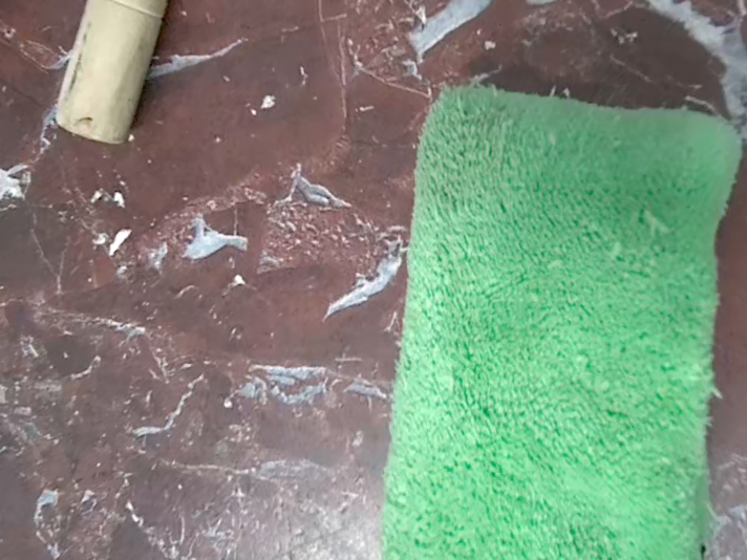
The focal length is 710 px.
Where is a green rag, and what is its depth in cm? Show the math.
Position in the image: (545, 513)
Edges: (393, 418), (704, 444)
Size in pixels = sqrt((704 - 393)^2 + (444 - 418)^2) = 312 px
Physical size ≈ 7.7 cm
Depth = focal length * physical size / size in pixels = 710 * 7.7 / 312 = 17.5 cm
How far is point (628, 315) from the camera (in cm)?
15.7
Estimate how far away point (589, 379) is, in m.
0.163
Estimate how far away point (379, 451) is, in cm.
24.1
